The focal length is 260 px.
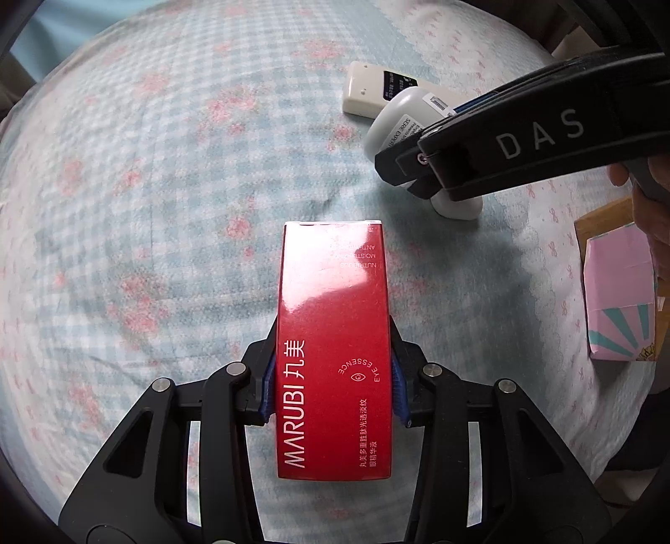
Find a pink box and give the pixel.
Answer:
(620,293)

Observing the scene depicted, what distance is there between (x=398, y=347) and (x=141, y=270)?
0.496 ft

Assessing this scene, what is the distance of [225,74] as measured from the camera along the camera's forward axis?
168mm

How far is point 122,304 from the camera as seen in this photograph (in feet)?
0.401

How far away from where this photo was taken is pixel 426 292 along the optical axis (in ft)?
0.504

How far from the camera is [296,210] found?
5.97 inches

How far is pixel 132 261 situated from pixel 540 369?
0.322 m

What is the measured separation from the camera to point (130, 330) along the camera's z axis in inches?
4.72

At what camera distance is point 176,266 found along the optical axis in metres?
0.133

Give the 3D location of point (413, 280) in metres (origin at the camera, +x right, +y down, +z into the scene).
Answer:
(0.048, 0.015, 0.154)

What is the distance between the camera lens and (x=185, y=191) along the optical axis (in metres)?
0.143

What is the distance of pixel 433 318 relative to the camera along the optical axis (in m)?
0.150

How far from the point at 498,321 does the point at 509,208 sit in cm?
9.6

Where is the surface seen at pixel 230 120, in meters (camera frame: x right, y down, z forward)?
(-0.075, -0.099, 0.159)

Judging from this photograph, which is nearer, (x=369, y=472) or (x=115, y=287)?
(x=369, y=472)

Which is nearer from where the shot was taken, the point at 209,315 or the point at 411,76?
the point at 209,315

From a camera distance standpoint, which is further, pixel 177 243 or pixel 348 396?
pixel 177 243

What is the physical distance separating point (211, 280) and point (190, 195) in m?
0.058
